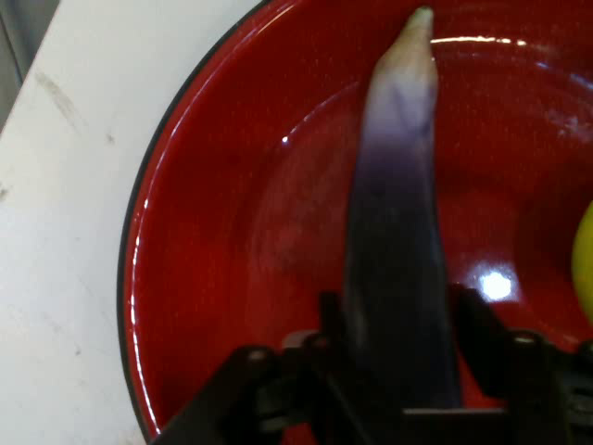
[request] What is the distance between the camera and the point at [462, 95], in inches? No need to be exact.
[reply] The depth is 9 inches.
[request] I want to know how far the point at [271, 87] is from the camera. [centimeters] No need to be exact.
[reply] Close to 21 centimeters.
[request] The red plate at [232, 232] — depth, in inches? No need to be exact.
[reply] Estimated at 9 inches.
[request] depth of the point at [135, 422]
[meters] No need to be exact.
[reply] Its depth is about 0.23 meters.
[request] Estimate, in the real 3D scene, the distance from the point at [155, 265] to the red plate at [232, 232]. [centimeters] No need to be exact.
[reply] Approximately 3 centimeters.
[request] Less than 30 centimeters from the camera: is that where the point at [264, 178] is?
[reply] Yep.
